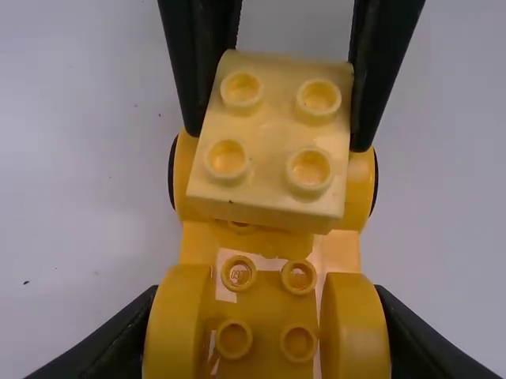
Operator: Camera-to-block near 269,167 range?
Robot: 64 mm.
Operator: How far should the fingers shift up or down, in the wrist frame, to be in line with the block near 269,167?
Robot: Up by 49 mm.
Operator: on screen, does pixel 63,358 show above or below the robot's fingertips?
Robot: Below.
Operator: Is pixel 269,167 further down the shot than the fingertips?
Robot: No.
